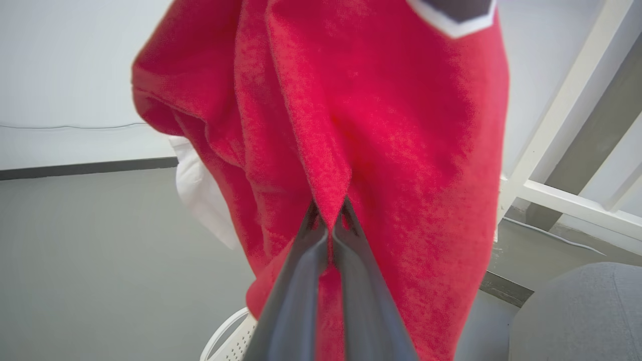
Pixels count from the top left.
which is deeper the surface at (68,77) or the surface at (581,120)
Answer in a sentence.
The surface at (68,77) lies farther out.
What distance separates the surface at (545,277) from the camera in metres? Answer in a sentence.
The depth is 0.625 metres.
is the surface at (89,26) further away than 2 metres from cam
no
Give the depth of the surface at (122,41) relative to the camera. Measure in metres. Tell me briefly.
Roughly 0.773 metres.
